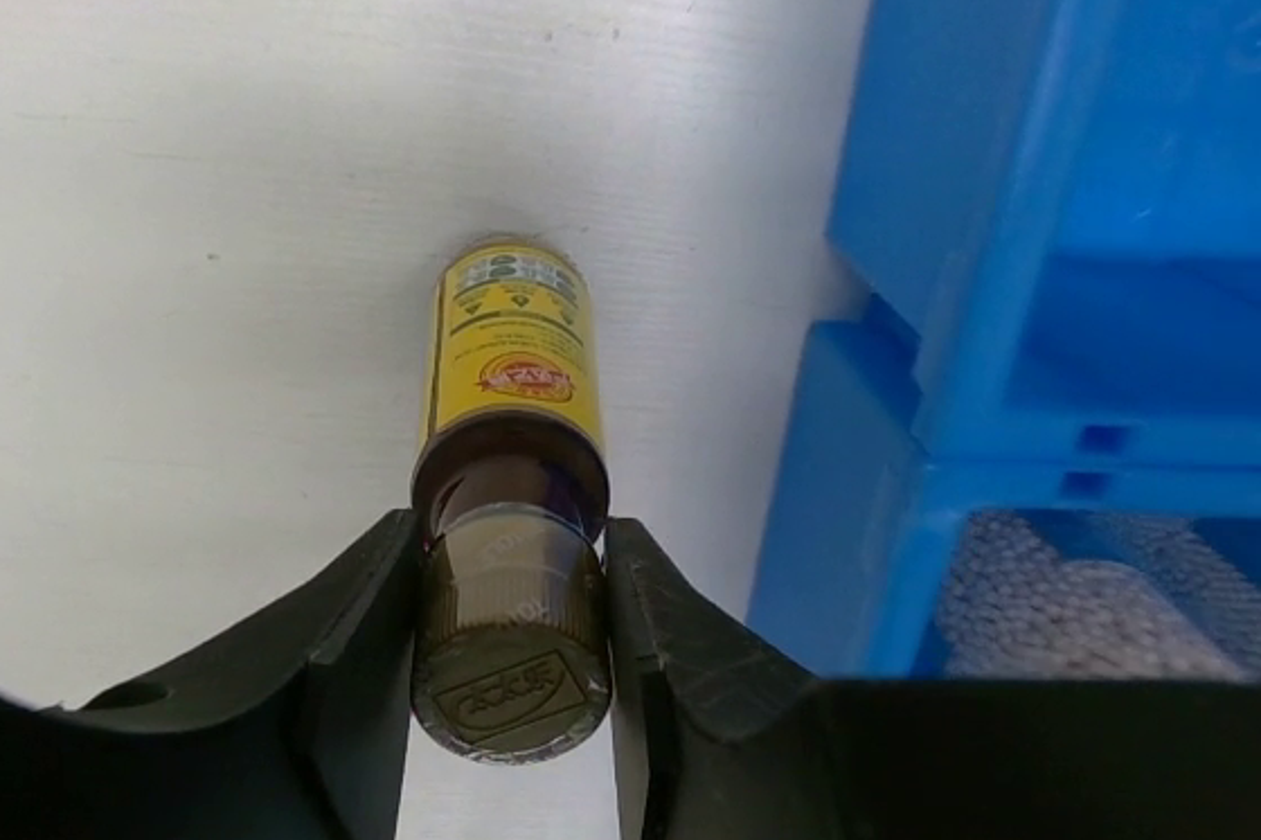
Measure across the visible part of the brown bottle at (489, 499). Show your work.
Actual span ≈ 3.3 cm
Endpoints: (413, 499), (606, 499)
Span in pixels = 606 - 413 = 193 px
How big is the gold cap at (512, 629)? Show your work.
Actual span ≈ 3.6 cm
Endpoints: (512, 505), (512, 762)
Span in pixels = 762 - 505 = 257 px
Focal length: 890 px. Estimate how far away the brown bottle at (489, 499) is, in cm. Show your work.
Distance = focal length * actual span / span in pixels = 890 * 3.3 / 193 = 15.2 cm
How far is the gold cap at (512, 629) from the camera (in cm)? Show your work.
Distance = focal length * actual span / span in pixels = 890 * 3.6 / 257 = 12.5 cm
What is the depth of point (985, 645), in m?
0.219
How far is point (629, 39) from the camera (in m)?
0.242
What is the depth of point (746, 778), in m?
0.046
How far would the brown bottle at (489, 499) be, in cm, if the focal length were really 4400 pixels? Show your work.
Distance = focal length * actual span / span in pixels = 4400 * 3.3 / 193 = 75.2 cm
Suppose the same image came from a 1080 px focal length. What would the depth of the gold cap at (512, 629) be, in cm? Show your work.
Distance = focal length * actual span / span in pixels = 1080 * 3.6 / 257 = 15.1 cm
